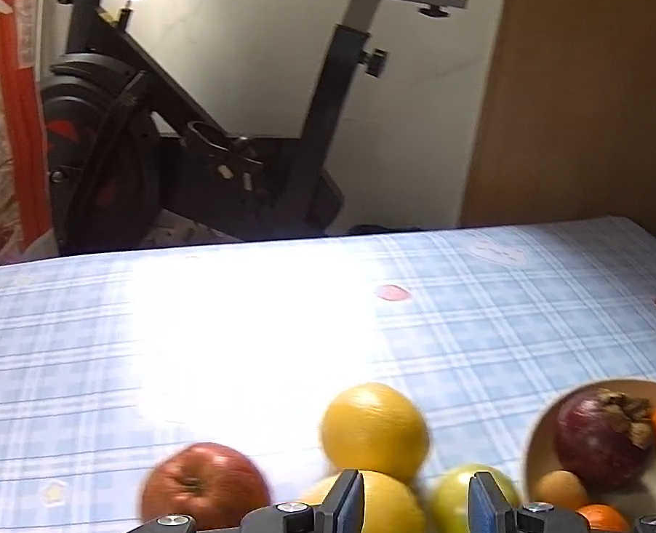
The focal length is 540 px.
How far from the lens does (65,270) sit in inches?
18.60

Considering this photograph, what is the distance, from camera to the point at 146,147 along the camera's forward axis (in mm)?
1129

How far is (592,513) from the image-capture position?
0.730 feet

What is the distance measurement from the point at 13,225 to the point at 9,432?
87.1 cm

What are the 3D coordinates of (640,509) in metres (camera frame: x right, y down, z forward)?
(0.181, 0.139, 0.258)

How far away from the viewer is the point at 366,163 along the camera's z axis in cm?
139.0

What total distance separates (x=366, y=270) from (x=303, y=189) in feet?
2.140

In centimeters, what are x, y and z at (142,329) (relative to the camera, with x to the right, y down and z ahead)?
(-14.3, 4.4, 39.9)

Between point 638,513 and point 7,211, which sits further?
point 7,211

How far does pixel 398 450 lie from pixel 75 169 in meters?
1.158

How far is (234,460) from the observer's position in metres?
0.235

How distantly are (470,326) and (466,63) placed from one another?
0.983 metres

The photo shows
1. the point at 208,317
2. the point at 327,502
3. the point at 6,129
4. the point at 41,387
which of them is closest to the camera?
the point at 327,502

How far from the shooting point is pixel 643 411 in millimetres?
255

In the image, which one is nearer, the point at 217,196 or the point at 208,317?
the point at 208,317

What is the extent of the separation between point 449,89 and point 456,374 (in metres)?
1.040

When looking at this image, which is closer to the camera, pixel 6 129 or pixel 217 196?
pixel 6 129

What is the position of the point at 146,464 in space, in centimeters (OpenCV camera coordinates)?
(-10.9, 11.0, 29.2)

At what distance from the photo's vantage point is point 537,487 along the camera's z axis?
0.259m

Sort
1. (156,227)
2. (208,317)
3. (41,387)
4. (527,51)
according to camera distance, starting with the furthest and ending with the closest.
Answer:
(156,227)
(527,51)
(208,317)
(41,387)

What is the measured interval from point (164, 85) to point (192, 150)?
27.4 cm

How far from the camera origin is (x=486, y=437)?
317mm

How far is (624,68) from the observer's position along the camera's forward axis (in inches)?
21.71
